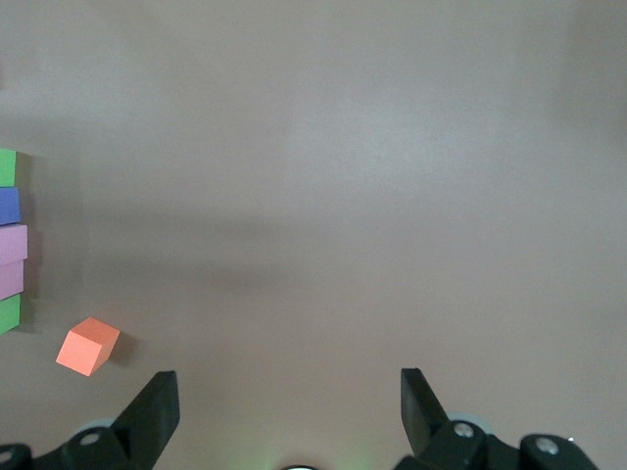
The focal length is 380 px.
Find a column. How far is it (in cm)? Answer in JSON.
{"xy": [12, 260], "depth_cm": 63.3}
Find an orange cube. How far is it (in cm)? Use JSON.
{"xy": [89, 347], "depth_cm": 62.9}
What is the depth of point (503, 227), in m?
0.637
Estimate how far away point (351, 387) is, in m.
0.696
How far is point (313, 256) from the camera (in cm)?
65.3
